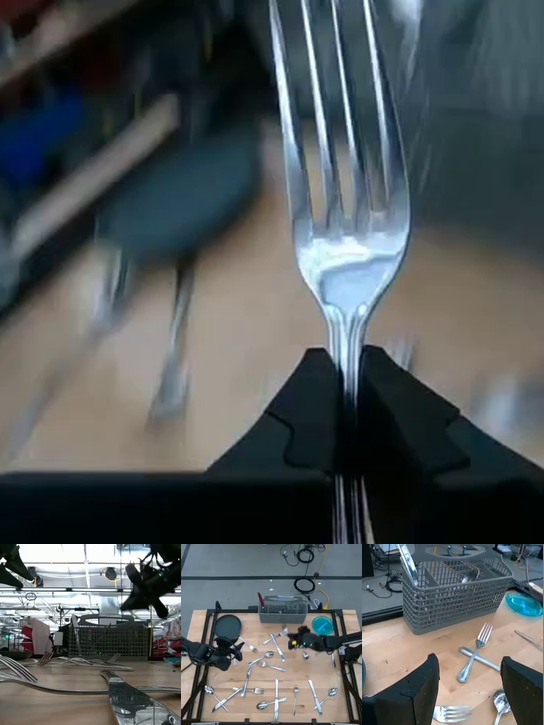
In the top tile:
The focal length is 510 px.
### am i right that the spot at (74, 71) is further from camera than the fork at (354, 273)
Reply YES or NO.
YES

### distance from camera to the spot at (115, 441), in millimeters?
Looks like 354 mm.

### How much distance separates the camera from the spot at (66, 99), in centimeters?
Depth: 258.6 cm.

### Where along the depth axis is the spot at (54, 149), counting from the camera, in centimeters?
It's 226.9 cm away.

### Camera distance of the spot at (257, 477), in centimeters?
It's 3.4 cm away.

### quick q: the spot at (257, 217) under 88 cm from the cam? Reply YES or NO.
YES

